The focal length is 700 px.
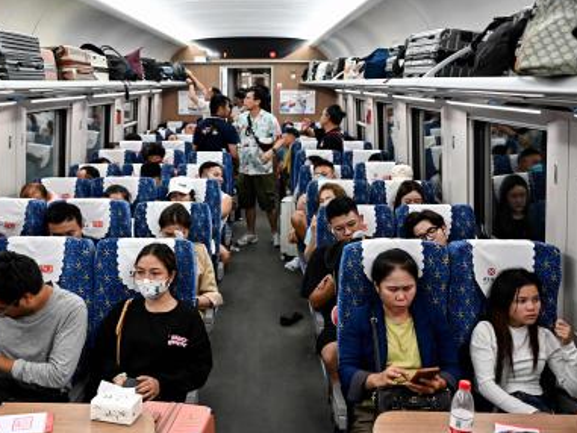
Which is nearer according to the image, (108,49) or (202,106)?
(108,49)

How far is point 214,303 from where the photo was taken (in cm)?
450

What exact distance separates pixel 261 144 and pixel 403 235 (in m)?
4.60

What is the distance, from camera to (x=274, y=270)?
8.35m

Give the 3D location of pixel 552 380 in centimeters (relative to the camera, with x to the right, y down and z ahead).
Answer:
(136, 85, 374)

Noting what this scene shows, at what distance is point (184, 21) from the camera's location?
45.3 feet

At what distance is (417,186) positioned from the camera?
646cm

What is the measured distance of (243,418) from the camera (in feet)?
15.5

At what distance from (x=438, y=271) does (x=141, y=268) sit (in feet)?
5.16

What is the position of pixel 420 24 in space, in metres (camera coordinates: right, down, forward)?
(1.64, -2.39, 8.85)

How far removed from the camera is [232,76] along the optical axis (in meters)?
20.3

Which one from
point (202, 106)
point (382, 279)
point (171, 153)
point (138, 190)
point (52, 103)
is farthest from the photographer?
point (202, 106)

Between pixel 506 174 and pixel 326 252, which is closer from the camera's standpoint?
pixel 326 252

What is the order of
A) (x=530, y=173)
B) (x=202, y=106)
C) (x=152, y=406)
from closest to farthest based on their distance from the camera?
1. (x=152, y=406)
2. (x=530, y=173)
3. (x=202, y=106)

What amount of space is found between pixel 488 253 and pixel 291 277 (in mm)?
4362

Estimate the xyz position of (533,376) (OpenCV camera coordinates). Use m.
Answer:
(1.24, 0.81, 3.64)

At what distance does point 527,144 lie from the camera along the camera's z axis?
5.82 meters

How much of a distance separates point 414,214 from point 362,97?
8.27 meters

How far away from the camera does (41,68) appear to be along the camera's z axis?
6.03 m

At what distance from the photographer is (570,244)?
14.3ft

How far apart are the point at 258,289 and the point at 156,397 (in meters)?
4.08

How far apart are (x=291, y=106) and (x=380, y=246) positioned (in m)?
15.0

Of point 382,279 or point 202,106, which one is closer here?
point 382,279
